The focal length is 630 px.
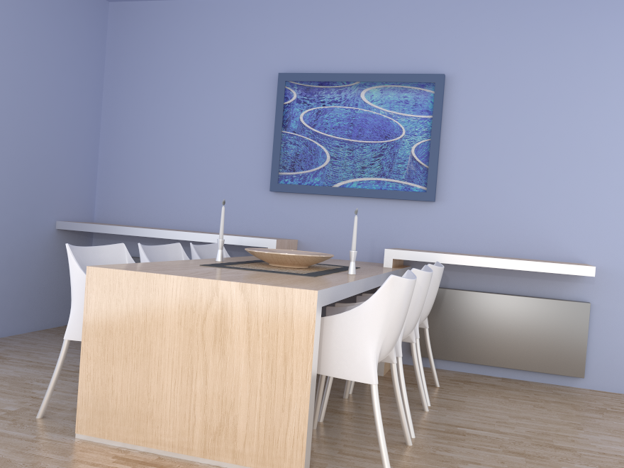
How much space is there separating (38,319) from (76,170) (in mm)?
1205

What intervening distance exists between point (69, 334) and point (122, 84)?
9.97 ft

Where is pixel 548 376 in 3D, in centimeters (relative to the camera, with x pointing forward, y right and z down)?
(426, 162, 97)

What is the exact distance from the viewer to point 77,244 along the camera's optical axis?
5184mm

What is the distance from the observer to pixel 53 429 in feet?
8.91

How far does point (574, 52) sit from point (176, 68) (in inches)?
119

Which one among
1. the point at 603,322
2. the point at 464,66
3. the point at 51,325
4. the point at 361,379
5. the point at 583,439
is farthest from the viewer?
the point at 51,325

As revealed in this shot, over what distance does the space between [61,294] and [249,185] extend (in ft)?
5.69

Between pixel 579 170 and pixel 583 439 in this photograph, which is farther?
pixel 579 170

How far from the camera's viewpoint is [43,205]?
15.7 feet

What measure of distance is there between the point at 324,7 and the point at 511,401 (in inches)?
122

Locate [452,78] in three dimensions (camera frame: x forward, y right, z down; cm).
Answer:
(448, 100, -111)

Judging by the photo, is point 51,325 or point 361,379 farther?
point 51,325

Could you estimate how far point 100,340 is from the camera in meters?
2.60

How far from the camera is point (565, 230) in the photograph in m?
4.24

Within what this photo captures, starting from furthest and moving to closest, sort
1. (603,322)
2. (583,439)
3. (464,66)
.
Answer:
(464,66) > (603,322) > (583,439)

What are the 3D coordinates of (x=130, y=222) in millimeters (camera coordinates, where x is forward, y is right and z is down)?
(5256, -1508, -97)

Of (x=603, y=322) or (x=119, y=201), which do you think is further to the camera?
(x=119, y=201)

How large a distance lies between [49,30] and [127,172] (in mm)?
1216

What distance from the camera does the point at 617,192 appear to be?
13.6 ft

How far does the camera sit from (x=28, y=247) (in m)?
4.66

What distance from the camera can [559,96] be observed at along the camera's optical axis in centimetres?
426

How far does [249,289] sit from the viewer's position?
7.88 ft
